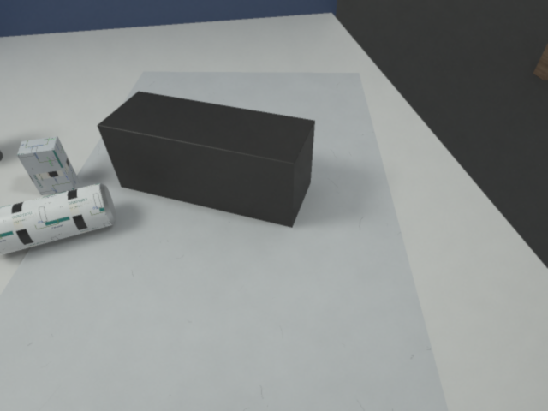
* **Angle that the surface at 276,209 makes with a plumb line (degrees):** 0 degrees
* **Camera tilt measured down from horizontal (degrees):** 44 degrees
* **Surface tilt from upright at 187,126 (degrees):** 90 degrees
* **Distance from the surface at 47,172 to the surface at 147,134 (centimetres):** 16 cm
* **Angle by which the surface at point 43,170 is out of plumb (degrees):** 0 degrees
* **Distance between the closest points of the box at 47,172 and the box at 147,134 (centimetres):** 6 cm
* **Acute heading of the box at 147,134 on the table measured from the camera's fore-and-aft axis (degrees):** 71 degrees
